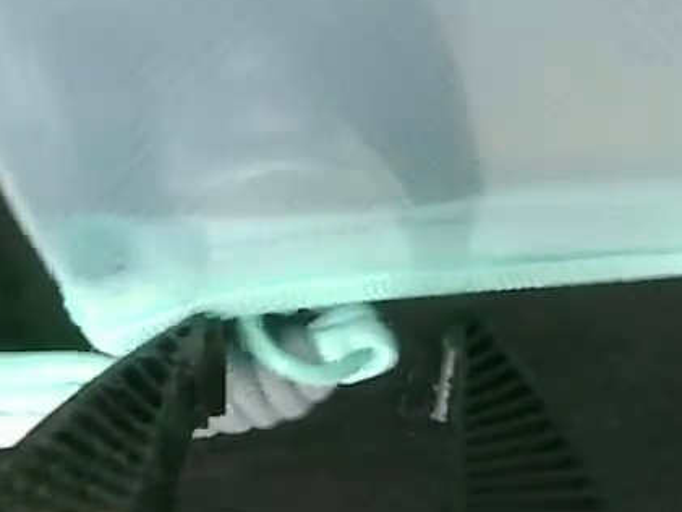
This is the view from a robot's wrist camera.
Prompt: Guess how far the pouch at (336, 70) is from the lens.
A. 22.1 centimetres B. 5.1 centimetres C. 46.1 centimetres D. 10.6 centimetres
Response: D

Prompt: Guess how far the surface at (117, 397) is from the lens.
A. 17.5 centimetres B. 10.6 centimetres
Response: B

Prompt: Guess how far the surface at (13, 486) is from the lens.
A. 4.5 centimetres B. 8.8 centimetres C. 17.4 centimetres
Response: B

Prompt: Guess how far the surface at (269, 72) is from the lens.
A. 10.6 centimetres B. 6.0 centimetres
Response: A

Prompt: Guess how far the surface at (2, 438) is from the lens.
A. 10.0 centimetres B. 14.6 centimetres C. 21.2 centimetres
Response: B

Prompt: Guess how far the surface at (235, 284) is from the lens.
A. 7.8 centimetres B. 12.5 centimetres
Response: B

